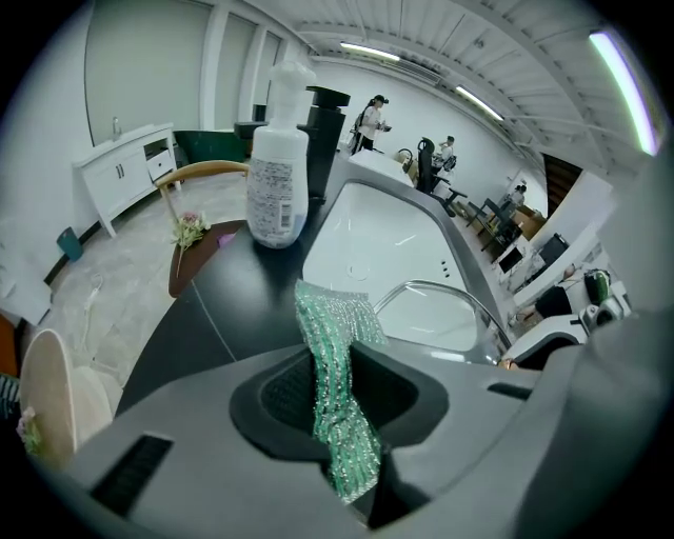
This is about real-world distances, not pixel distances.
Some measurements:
Say how far the point at (427, 179) is from the point at (425, 136).
=> 320.0cm or so.
distance from the point at (256, 232) to the point at (197, 320)?
=> 10.6cm or so.
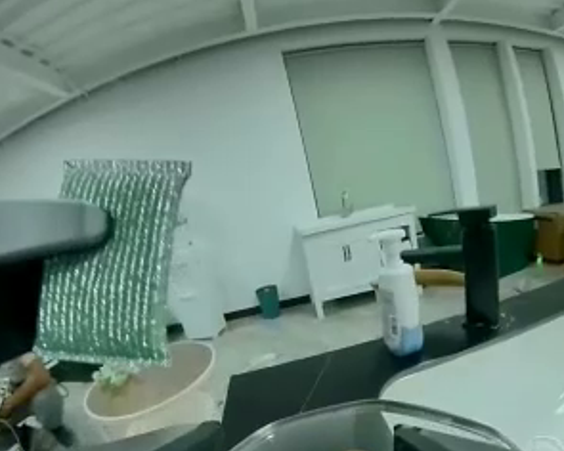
Say how far the point at (289, 281) is from the point at (343, 39).
=> 251.1cm or so.
distance from the point at (496, 169) to the point at (291, 27)?
=> 263.6cm or so.
